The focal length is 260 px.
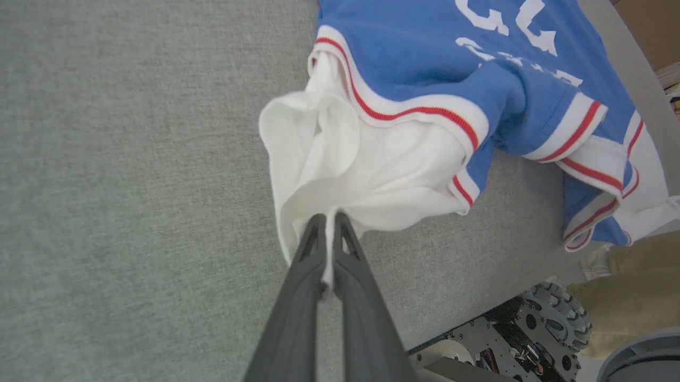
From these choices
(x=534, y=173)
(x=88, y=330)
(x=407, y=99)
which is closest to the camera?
(x=88, y=330)

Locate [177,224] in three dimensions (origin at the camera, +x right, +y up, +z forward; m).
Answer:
(-0.068, -0.017, 0.110)

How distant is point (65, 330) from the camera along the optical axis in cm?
9.3

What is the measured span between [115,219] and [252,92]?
8.0cm

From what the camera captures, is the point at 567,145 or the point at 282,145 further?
the point at 567,145

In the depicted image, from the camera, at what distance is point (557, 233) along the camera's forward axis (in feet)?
0.730

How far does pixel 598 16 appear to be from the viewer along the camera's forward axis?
1.052ft

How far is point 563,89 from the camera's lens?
0.140 m

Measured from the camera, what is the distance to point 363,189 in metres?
0.115

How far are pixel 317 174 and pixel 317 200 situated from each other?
0.036ft

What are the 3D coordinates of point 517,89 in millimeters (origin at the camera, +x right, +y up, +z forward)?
(93, 50, 133)

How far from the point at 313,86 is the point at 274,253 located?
0.083 m

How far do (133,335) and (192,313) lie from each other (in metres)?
0.022

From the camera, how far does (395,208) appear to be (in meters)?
0.115

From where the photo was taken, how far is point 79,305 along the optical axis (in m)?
0.095

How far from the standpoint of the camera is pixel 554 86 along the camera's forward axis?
13.9 centimetres

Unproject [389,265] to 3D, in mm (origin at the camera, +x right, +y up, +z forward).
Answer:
(30, -47, 153)

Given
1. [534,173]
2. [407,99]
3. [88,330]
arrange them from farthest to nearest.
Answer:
[534,173] > [407,99] > [88,330]

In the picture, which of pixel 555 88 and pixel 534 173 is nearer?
pixel 555 88

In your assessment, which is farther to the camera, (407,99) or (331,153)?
(407,99)

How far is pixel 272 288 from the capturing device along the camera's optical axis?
12.2 cm

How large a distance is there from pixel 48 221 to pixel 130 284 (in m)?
0.039

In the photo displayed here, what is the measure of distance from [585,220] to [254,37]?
0.913 ft
